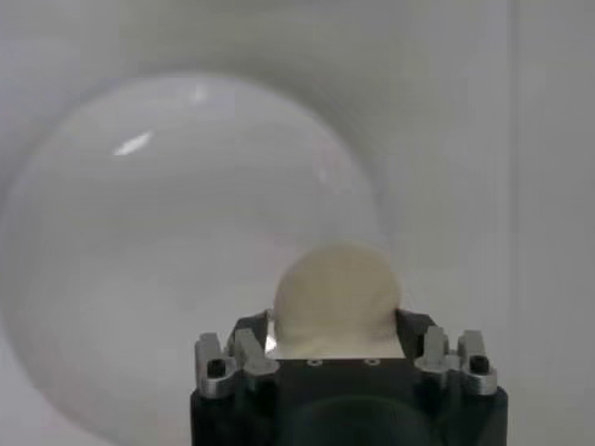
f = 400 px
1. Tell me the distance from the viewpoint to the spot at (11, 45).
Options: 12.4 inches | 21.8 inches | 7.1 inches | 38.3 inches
12.4 inches
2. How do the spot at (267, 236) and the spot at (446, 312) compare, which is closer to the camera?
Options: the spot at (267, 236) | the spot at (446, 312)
the spot at (267, 236)
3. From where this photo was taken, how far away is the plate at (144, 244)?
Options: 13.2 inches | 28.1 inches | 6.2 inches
13.2 inches
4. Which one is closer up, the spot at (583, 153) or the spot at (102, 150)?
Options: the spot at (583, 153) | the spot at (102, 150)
the spot at (102, 150)
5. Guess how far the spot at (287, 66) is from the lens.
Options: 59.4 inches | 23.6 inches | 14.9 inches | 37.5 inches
14.9 inches
